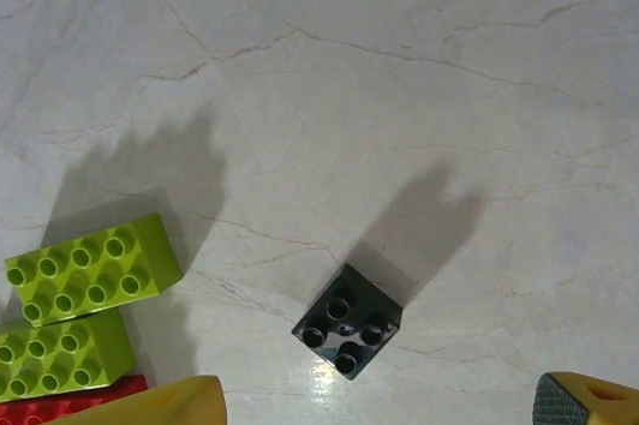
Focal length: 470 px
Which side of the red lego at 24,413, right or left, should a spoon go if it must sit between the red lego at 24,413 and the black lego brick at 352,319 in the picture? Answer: right
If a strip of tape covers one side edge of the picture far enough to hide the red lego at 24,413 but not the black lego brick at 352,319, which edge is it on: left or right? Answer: left
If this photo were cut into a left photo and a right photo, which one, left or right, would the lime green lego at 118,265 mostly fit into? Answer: left
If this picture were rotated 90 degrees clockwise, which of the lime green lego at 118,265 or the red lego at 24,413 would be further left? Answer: the red lego
